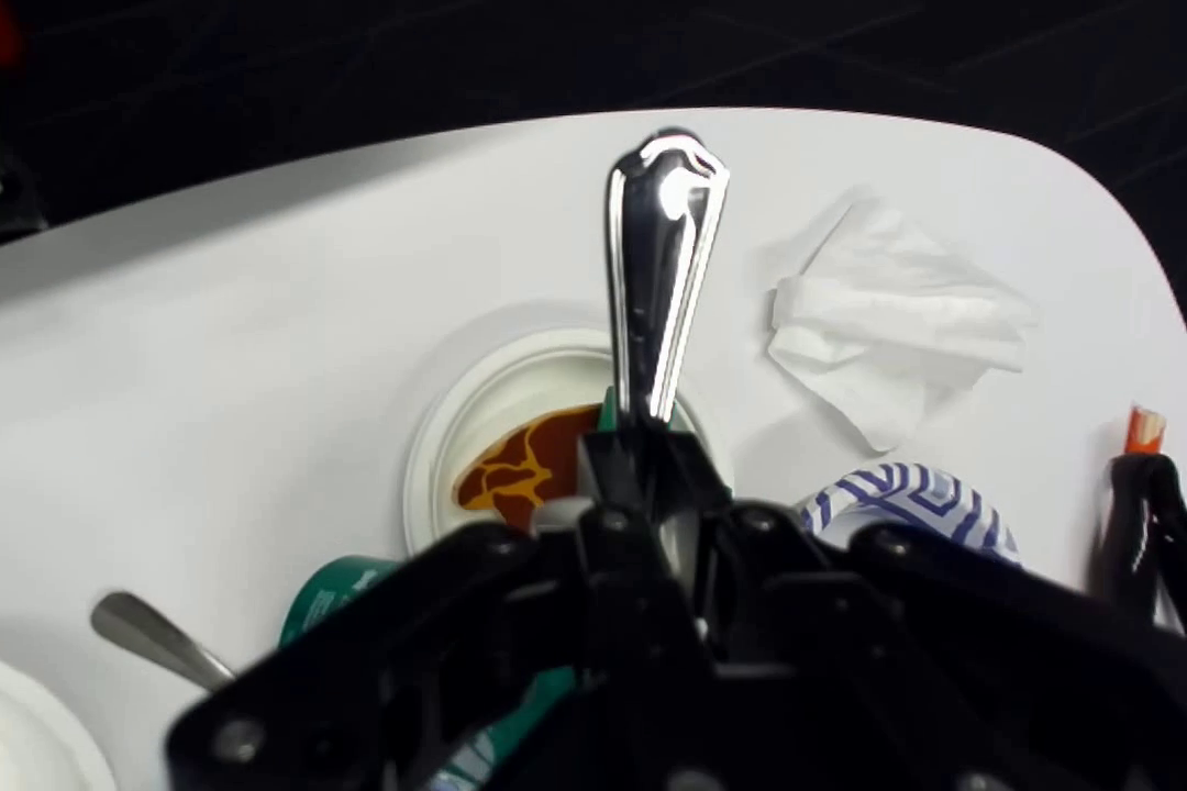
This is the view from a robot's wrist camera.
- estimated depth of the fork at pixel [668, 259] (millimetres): 157
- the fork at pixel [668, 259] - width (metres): 0.019
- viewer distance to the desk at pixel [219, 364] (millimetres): 330
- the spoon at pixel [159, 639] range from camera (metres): 0.316
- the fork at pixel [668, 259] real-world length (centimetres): 5.3
